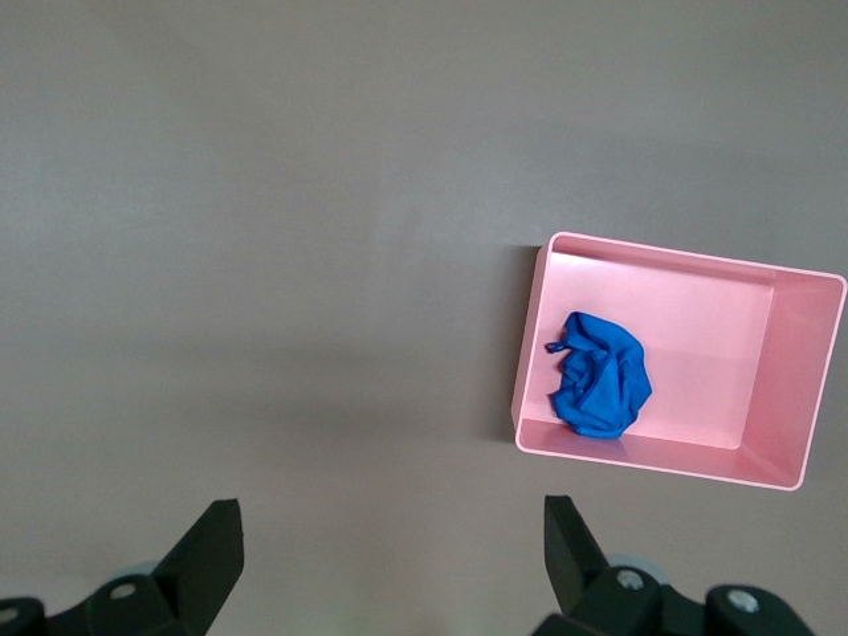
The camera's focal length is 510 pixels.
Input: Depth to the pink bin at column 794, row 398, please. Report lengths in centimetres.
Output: about 58.4 cm
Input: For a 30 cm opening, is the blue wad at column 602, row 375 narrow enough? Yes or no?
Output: yes
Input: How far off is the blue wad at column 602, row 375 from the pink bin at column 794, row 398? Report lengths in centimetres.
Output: about 21.6 cm
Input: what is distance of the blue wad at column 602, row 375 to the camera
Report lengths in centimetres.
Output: about 61.2 cm
